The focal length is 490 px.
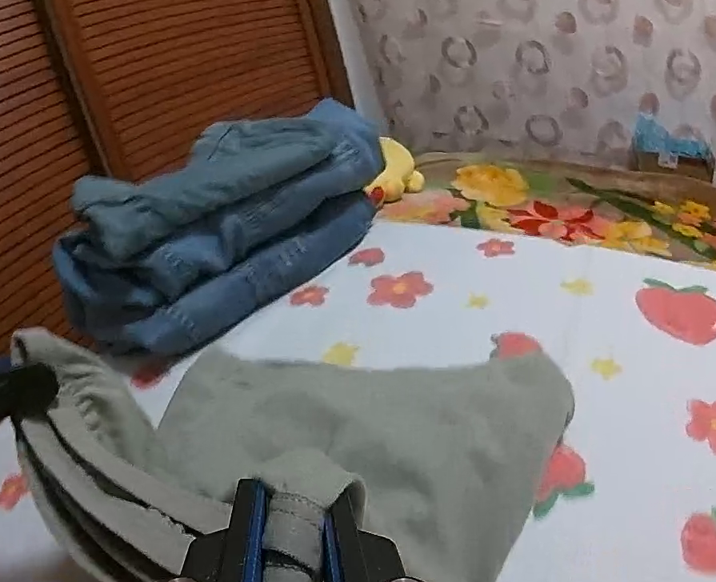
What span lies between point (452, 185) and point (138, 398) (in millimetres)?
1090

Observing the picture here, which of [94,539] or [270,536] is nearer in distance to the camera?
[270,536]

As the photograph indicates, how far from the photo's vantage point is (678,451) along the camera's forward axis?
0.710 feet

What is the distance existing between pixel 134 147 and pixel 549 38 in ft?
5.39

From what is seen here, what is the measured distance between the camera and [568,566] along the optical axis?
17.9cm

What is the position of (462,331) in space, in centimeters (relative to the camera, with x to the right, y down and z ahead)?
(7.4, 2.7, 35.0)

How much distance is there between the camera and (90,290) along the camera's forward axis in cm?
36.7

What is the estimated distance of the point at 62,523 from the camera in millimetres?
147

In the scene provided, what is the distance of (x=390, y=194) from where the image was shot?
120.0 cm

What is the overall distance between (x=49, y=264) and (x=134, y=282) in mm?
538

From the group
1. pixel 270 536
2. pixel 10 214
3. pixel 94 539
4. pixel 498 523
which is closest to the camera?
pixel 270 536

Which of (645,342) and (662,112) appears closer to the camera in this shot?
(645,342)

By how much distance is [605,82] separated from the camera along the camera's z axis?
5.535 feet

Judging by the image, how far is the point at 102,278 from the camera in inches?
14.46

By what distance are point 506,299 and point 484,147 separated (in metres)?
1.92

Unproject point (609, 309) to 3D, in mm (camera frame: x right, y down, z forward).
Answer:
(183, 7, 333)

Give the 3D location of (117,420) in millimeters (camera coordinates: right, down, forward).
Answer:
(-101, 53, 188)

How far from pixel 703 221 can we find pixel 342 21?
69.09 inches

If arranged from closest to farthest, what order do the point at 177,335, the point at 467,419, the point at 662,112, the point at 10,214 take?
the point at 467,419, the point at 177,335, the point at 10,214, the point at 662,112

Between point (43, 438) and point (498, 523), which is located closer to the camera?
point (43, 438)

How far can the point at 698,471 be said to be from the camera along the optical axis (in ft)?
0.66

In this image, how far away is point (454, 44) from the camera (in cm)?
193.8

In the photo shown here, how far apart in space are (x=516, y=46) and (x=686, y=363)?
6.266ft
